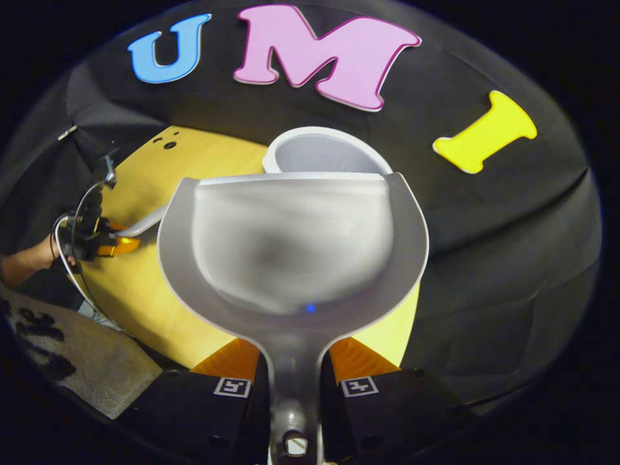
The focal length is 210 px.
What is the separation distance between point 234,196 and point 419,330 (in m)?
0.712

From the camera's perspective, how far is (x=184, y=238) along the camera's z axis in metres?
0.154

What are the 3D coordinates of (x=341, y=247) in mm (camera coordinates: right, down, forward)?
(28, 14, 176)

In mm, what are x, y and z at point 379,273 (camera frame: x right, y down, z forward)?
(59, 38, 164)

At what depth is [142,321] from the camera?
1.016ft

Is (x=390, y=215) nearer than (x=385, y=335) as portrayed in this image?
Yes

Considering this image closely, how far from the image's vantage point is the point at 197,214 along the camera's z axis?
0.172m

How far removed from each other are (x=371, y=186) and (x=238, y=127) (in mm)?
596

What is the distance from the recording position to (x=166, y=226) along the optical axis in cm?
13.7

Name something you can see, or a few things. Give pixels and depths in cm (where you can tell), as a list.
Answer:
- grey dustpan (293, 245): 17.4 cm
- patterned floor mat (83, 351)
- broom (144, 223): 31.1 cm

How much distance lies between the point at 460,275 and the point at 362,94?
2.187 ft

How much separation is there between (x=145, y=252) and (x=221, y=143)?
1.602ft

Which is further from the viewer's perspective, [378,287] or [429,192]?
[429,192]

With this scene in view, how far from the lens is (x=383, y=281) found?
155 millimetres

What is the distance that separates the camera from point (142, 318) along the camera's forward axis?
313mm

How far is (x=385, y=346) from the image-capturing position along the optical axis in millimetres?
429

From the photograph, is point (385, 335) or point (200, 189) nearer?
point (200, 189)

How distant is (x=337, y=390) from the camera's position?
65mm
